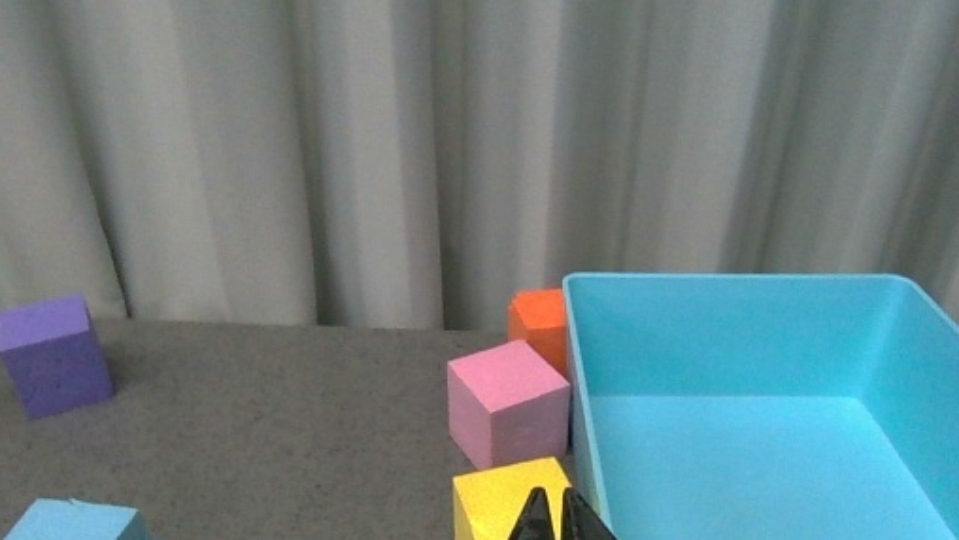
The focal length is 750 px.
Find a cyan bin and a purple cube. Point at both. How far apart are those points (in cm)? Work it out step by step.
Cyan bin: at (831, 480), depth ≈ 48.2 cm
Purple cube: at (50, 350), depth ≈ 51.8 cm
Difference across the image ≈ 53.1 cm
Depth difference = 51.8 - 48.2 = 3.6 cm
Total distance = sqrt(difference across the image^2 + depth difference^2) = sqrt(53.1^2 + 3.6^2) = 53.2 cm
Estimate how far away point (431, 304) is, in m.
0.65
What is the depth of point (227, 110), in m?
0.56
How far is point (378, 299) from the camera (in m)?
0.65
